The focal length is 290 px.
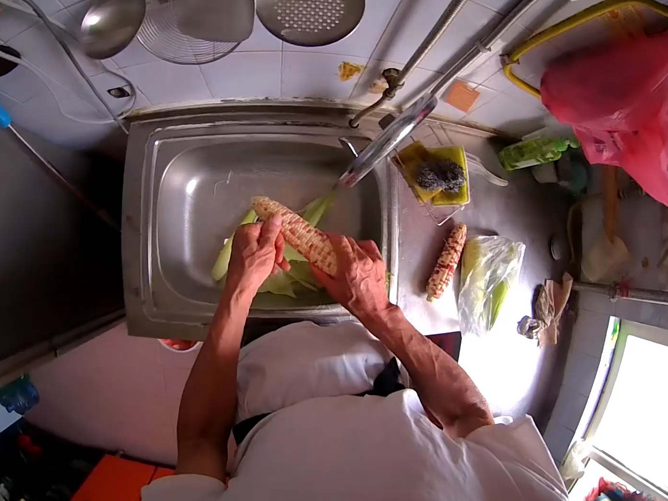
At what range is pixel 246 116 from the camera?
1.967ft

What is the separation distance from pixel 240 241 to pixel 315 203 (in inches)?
15.20

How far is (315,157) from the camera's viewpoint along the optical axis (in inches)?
30.21

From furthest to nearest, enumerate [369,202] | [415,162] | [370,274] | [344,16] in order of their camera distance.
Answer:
[369,202] → [415,162] → [370,274] → [344,16]

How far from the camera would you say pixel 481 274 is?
2.136 feet

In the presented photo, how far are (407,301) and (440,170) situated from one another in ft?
1.083

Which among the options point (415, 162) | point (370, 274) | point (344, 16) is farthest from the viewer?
point (415, 162)

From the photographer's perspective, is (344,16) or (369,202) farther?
(369,202)

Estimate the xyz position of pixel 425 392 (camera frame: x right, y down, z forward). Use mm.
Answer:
(150, 222, 410)

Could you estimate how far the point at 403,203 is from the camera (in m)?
0.678

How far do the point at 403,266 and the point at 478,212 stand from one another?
0.892 feet

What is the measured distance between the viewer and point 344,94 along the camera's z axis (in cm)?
57.7

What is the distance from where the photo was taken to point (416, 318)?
699 mm

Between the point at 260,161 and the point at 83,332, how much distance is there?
0.734 m

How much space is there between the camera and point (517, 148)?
2.165ft

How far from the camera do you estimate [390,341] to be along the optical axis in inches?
16.58

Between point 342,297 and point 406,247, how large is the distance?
0.294 m

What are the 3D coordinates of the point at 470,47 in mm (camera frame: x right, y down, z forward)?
(229, -321, 349)

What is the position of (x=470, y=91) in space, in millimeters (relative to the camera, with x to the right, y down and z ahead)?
(279, -311, 474)

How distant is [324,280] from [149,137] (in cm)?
53.8

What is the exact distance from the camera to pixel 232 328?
37.2cm

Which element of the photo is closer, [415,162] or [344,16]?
[344,16]
